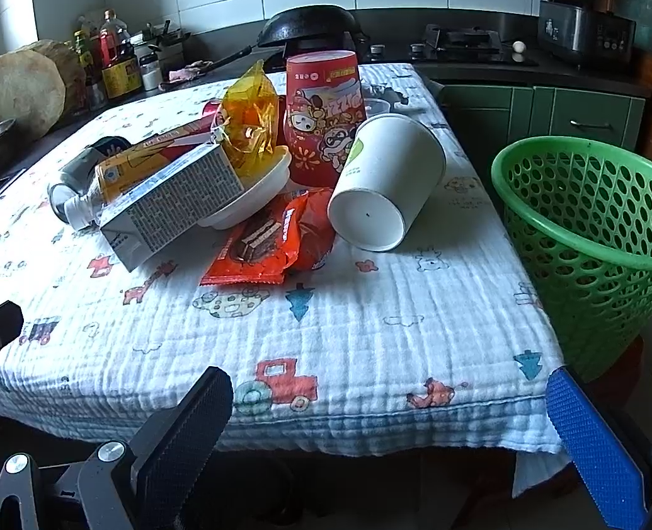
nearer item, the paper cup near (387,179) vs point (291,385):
point (291,385)
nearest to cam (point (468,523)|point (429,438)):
point (429,438)
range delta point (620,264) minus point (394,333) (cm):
3.6
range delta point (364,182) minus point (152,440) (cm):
15.4
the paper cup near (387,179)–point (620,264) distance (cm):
19.9
